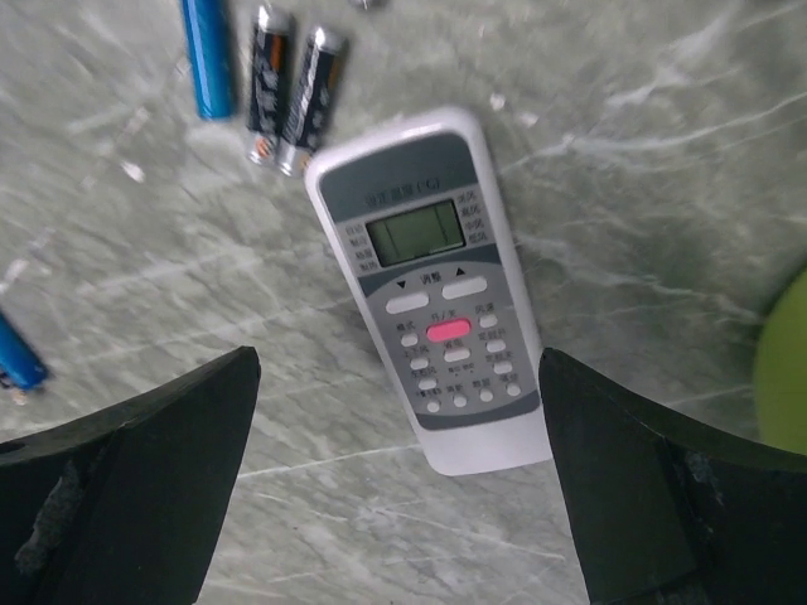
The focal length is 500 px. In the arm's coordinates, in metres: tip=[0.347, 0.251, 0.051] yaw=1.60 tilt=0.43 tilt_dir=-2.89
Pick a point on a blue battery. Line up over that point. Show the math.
Blue battery: at (206, 28)
Spot straight below the gripper: (402, 331)
Offset right in the image ≈ -0.053 m
Offset up in the image ≈ 0.091 m
Image right, in the arm's axes = (cos(yaw), sin(yaw)) = (cos(1.60), sin(1.60)) = (-0.029, 1.000)
Image up, in the arm's axes = (-sin(yaw), cos(yaw)) = (-1.000, -0.029)
Move = offset right × image right + offset up × image up = -0.053 × (-0.029, 1.000) + 0.091 × (-1.000, -0.029) = (-0.089, -0.056) m
Target = tip + move = (0.347, 0.251) + (-0.089, -0.056) = (0.258, 0.195) m
Length of the move = √((-0.089)² + (-0.056)²) = 0.105 m
Lined up to begin with (within 0.02 m)? 0.105 ≥ 0.02, so no
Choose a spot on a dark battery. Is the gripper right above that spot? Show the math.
Dark battery: at (309, 110)
Spot straight below the gripper: (402, 331)
Offset right in the image ≈ -0.027 m
Offset up in the image ≈ 0.069 m
Image right, in the arm's axes = (cos(yaw), sin(yaw)) = (cos(1.60), sin(1.60)) = (-0.029, 1.000)
Image up, in the arm's axes = (-sin(yaw), cos(yaw)) = (-1.000, -0.029)
Move = offset right × image right + offset up × image up = -0.027 × (-0.029, 1.000) + 0.069 × (-1.000, -0.029) = (-0.068, -0.029) m
Target = tip + move = (0.347, 0.251) + (-0.068, -0.029) = (0.279, 0.222) m
Length of the move = √((-0.068)² + (-0.029)²) = 0.074 m
Lined up (within 0.02 m)? 0.074 ≥ 0.02, so no
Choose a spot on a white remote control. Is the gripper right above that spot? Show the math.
White remote control: at (405, 195)
Spot straight below the gripper: (402, 331)
Offset right in the image ≈ 0.001 m
Offset up in the image ≈ 0.046 m
Image right, in the arm's axes = (cos(yaw), sin(yaw)) = (cos(1.60), sin(1.60)) = (-0.029, 1.000)
Image up, in the arm's axes = (-sin(yaw), cos(yaw)) = (-1.000, -0.029)
Move = offset right × image right + offset up × image up = 0.001 × (-0.029, 1.000) + 0.046 × (-1.000, -0.029) = (-0.046, 0.000) m
Target = tip + move = (0.347, 0.251) + (-0.046, 0.000) = (0.301, 0.251) m
Length of the move = √((-0.046)² + 0.000²) = 0.046 m
Lined up (within 0.02 m)? 0.046 ≥ 0.02, so no
